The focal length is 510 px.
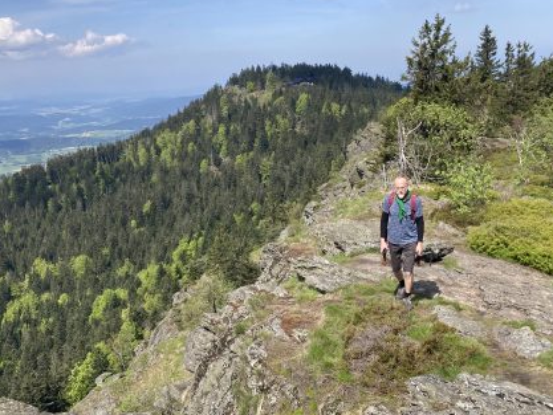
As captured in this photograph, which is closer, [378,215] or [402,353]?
[402,353]

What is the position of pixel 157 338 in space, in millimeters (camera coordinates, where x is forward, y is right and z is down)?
(74654, -16802, 18673)

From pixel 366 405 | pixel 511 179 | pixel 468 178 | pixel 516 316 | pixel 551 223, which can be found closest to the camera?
pixel 366 405

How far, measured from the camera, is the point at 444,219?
2468cm

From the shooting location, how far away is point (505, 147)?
188ft

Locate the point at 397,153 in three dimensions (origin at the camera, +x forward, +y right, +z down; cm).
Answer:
(4419, 1068, -481)

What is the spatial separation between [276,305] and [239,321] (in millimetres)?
1579

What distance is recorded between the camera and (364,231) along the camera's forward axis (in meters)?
22.5

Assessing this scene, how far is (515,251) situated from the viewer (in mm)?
19555

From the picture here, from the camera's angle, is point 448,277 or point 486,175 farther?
point 486,175

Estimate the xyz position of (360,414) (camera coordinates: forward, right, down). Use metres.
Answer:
(9.79, 1.62, 4.00)

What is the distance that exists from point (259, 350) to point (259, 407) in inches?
65.2

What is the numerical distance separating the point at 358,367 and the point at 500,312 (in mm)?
5595

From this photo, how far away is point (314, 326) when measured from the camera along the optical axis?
549 inches

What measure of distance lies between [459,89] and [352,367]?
1612 inches

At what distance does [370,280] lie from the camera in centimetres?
1692

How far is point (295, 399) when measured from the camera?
11.4 m

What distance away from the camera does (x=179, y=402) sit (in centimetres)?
1956

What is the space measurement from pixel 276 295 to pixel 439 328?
6.91 metres

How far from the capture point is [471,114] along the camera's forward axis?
4724 centimetres

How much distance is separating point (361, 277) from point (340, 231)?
5.91 metres

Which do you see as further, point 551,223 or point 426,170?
point 426,170

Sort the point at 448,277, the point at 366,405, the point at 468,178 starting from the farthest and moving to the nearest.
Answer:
the point at 468,178, the point at 448,277, the point at 366,405
